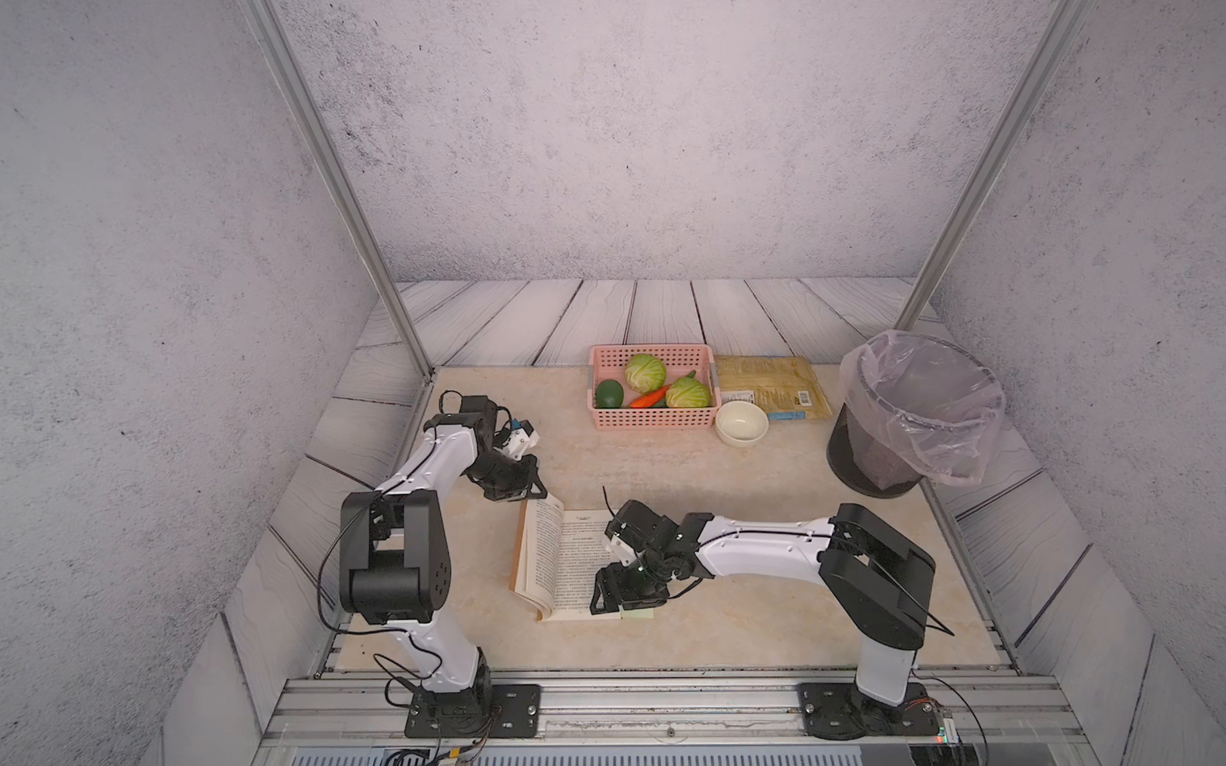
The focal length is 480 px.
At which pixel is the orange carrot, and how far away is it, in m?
(645, 401), 1.141 m
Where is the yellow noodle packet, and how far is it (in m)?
(788, 388), 1.163 m
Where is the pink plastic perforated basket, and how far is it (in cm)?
(605, 362), 121.0 cm
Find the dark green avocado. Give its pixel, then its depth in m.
(609, 394), 1.125 m
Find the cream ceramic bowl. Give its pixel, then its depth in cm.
(739, 423), 108.2 cm
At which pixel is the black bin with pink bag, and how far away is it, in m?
(917, 406), 0.936 m
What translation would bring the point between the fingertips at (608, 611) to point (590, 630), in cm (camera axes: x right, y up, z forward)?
-3.1, -4.0, 1.4
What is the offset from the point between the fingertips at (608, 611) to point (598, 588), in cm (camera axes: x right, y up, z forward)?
-1.4, 5.2, -3.8
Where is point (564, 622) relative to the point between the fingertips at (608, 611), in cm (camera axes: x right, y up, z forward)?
-7.7, -3.0, 2.4
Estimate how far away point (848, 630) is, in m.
0.831
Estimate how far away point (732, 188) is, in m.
0.925
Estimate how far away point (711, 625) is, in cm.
83.6
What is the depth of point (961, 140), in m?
0.865
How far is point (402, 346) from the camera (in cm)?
117.6
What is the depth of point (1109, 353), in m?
0.678
